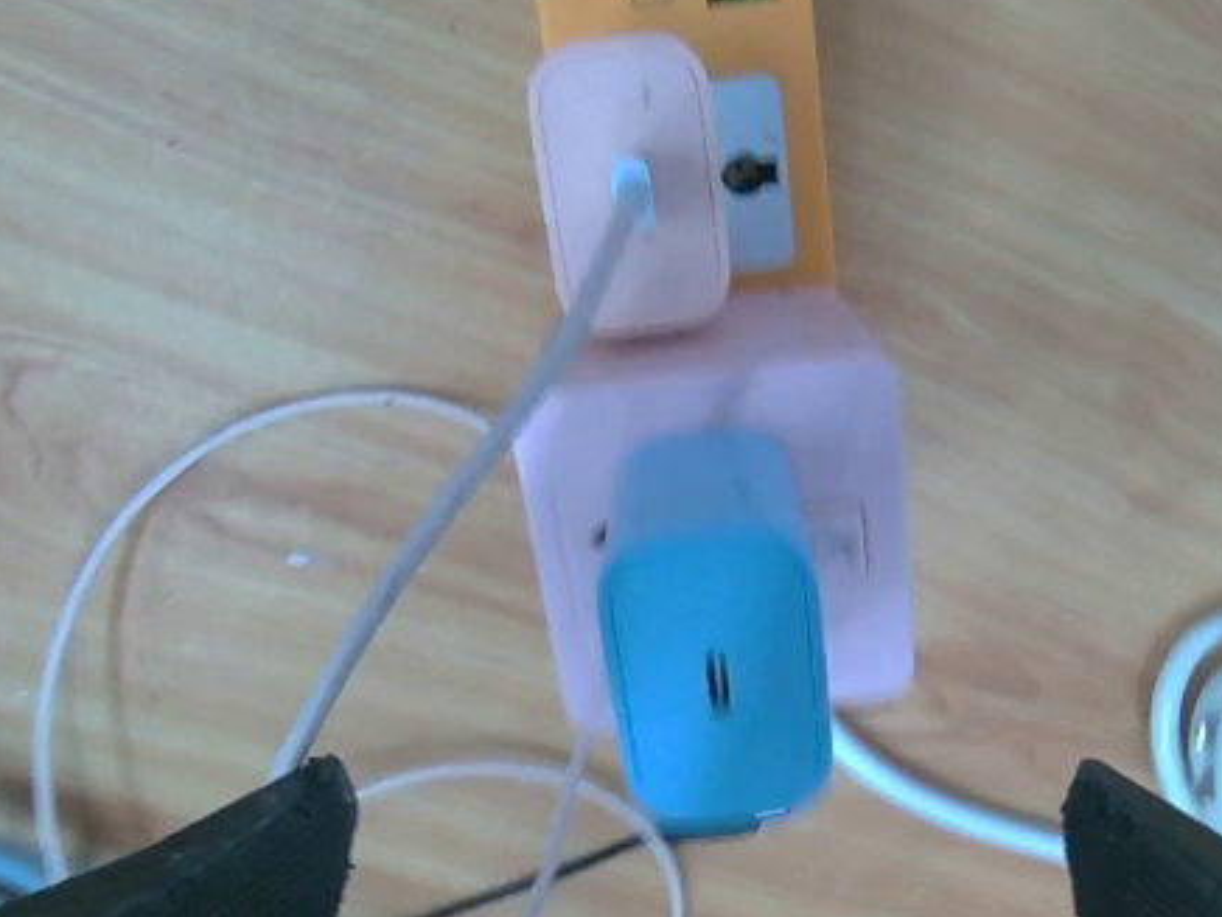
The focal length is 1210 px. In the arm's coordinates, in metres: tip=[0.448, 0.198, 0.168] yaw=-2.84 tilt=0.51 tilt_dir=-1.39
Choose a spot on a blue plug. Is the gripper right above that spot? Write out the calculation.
Blue plug: at (713, 629)
Going straight down, the gripper lands at: (705, 731)
Offset right in the picture ≈ 0.002 m
Offset up in the picture ≈ 0.015 m
Picture right, in the arm's axes = (cos(yaw), sin(yaw)) = (cos(-2.84), sin(-2.84)) = (-0.955, -0.297)
Picture up, in the arm's axes = (-sin(yaw), cos(yaw)) = (0.297, -0.955)
Move = offset right * picture right + offset up * picture up = 0.002 * (-0.955, -0.297) + 0.015 * (0.297, -0.955) = (0.003, -0.015) m
Goal = tip + move = (0.448, 0.198) + (0.003, -0.015) = (0.451, 0.183) m
Length of the move = sqrt(0.003^2 + (-0.015)^2) = 0.015 m
Lined up (within 0.02 m)? 0.015 < 0.02, so yes
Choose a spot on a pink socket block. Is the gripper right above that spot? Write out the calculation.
Pink socket block: at (780, 371)
Going straight down, the gripper lands at: (705, 731)
Offset right in the picture ≈ 0.013 m
Offset up in the picture ≈ 0.042 m
Picture right, in the arm's axes = (cos(yaw), sin(yaw)) = (cos(-2.84), sin(-2.84)) = (-0.955, -0.297)
Picture up, in the arm's axes = (-sin(yaw), cos(yaw)) = (0.297, -0.955)
Move = offset right * picture right + offset up * picture up = 0.013 * (-0.955, -0.297) + 0.042 * (0.297, -0.955) = (0.000, -0.044) m
Goal = tip + move = (0.448, 0.198) + (0.000, -0.044) = (0.448, 0.154) m
Length of the move = sqrt(0.000^2 + (-0.044)^2) = 0.044 m
Lined up (within 0.02 m)? 0.044 >= 0.02, so no
